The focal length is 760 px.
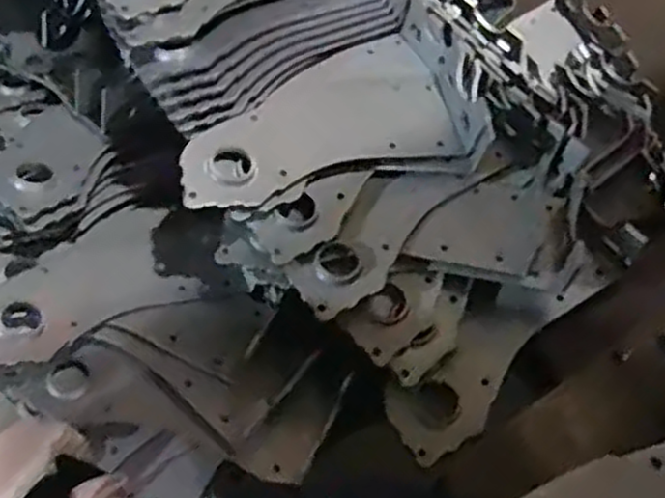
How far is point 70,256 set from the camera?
45.7cm

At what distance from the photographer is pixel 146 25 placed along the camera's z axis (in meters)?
0.411

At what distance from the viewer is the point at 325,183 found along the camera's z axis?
0.446 metres

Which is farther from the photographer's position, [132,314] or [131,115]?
[131,115]

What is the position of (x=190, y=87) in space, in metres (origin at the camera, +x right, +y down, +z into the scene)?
(-0.082, -0.094, 0.431)

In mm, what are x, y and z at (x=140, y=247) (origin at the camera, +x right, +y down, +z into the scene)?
(-122, -1, 475)

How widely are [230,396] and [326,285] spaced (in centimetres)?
8.6

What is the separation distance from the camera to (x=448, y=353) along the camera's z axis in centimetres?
44.0

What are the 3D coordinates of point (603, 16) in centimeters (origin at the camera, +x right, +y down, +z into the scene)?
(20.8, -18.1, 60.4)

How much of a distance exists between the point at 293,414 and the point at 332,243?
0.316 ft

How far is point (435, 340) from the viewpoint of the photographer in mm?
432

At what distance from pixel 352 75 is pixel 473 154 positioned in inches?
3.55

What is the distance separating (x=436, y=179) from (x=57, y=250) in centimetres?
23.6

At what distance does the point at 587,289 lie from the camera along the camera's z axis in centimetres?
46.3

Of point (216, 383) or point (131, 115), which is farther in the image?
point (131, 115)

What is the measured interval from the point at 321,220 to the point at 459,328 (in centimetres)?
10.0

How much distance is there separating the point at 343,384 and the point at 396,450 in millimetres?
43

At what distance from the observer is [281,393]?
432mm

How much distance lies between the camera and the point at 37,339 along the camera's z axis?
41.0cm

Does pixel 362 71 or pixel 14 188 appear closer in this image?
pixel 14 188

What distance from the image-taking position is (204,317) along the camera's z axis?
0.464 m
